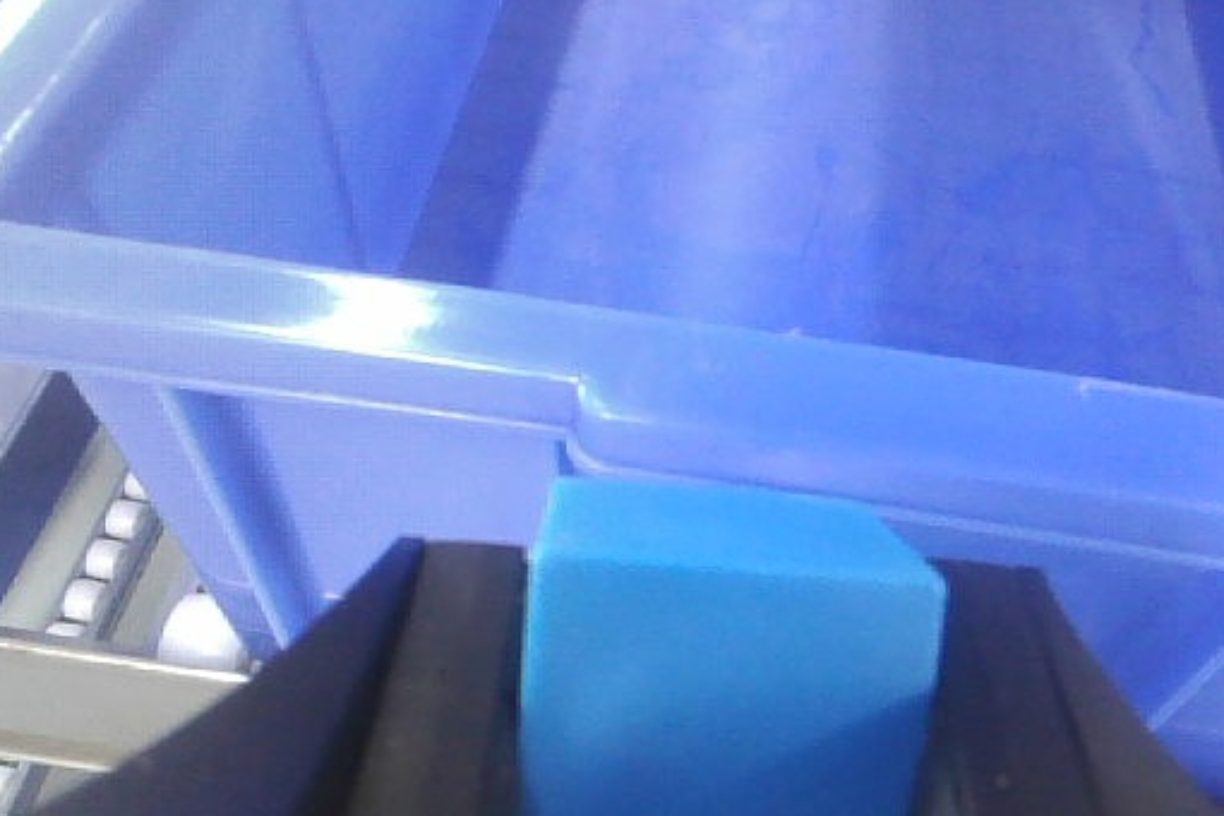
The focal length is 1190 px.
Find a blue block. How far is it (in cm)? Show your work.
Position in the image: (735, 642)
Opposite edges: (521, 712), (924, 732)
Size in the image = √((924 - 521)² + (732 - 712)²) = 403 px
Real size ≈ 3.3 cm
Depth = focal length × real size / size in the image = 1190 × 3.3 / 403 = 9.7 cm
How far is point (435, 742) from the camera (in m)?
0.087
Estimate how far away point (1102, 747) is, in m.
0.088
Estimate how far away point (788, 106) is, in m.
0.490
